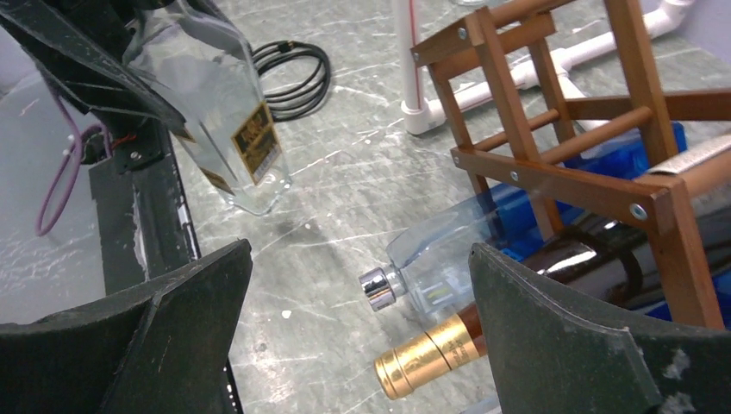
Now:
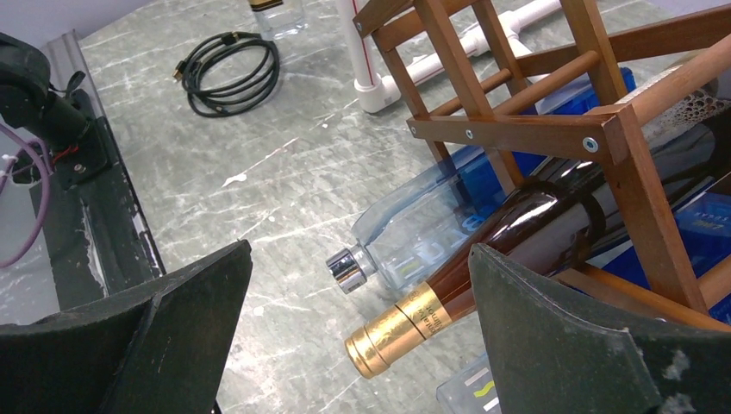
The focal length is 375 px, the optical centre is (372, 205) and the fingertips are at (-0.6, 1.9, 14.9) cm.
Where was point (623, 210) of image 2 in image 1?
[662, 274]
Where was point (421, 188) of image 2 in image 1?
[459, 220]
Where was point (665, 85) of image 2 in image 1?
[719, 164]
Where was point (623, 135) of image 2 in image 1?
[672, 210]
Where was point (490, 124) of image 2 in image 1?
[536, 171]
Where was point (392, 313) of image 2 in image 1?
[422, 340]
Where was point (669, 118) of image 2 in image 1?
[720, 189]
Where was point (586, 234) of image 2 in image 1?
[622, 289]
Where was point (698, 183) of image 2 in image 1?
out of view
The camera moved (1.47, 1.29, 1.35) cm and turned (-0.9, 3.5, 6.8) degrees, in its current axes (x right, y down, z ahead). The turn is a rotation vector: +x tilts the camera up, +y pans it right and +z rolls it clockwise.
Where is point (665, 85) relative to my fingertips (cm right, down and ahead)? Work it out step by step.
In image 1: (719, 164)
Lens distortion: small
With the camera's turn undone = (719, 164) rotated by (0.9, -3.5, -6.8) degrees = (672, 123)
Shift in y = 123 − 85 = 38 px
Pixels from centre = 123 − 205 = -82 px
Depth = (focal length × move down − pixels from centre × move ahead) ÷ shift = (375 × 1.29 − (-82) × 1.35) ÷ 38 = (483.75 − (-110.7)) ÷ 38 = 594.45 ÷ 38 = 15.6 cm
Right of the camera ≈ 12.3 cm
Down from the camera ≈ -5.1 cm
From the fingertips = (right, down, depth) − fingertips = (12.3, -5.1, 15.6) − (-0.6, 1.9, 14.9) = (12.9, -7.0, 0.7) cm
Between the fingers? no
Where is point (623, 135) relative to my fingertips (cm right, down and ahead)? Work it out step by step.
In image 1: (672, 210)
Lens distortion: small
With the camera's turn undone = (672, 210) rotated by (0.9, -3.5, -6.8) degrees = (635, 171)
Shift in y = 171 − 135 = 36 px
Pixels from centre = 171 − 205 = -34 px
Depth = (focal length × move down − pixels from centre × move ahead) ÷ shift = (375 × 1.29 − (-34) × 1.35) ÷ 36 = (483.75 − (-45.9)) ÷ 36 = 529.65 ÷ 36 = 14.7 cm
Right of the camera ≈ 10.0 cm
Down from the camera ≈ -2.7 cm
From the fingertips = (right, down, depth) − fingertips = (10.0, -2.7, 14.7) − (-0.6, 1.9, 14.9) = (10.6, -4.6, -0.2) cm
Between the fingers? no
